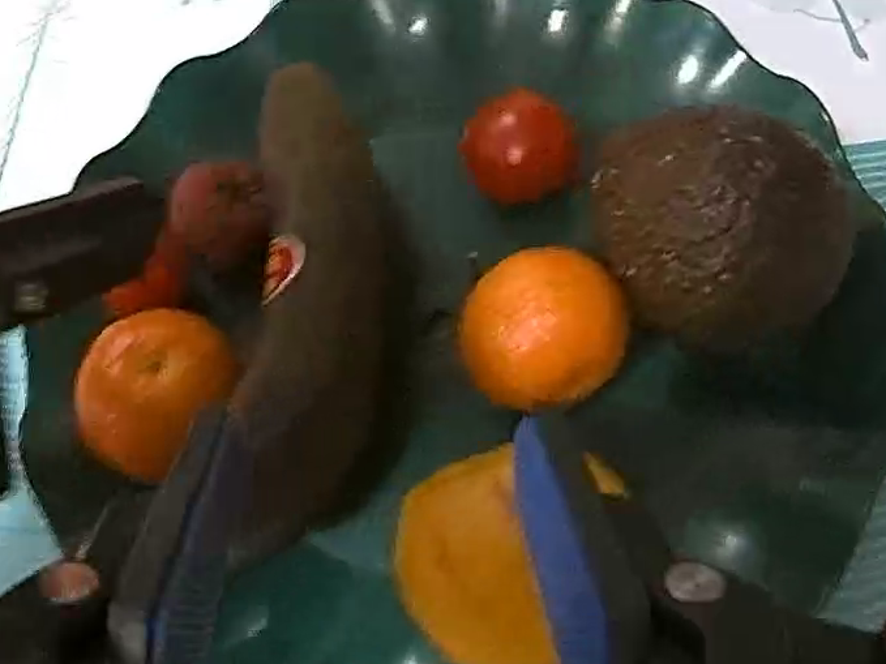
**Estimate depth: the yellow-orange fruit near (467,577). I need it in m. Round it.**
It's 0.14 m away.

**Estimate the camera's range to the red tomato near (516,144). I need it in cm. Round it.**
Around 21 cm.

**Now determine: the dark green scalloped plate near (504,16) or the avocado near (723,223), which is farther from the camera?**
the dark green scalloped plate

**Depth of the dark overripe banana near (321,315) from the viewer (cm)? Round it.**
18 cm from the camera.

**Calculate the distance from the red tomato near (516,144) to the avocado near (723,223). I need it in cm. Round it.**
7 cm

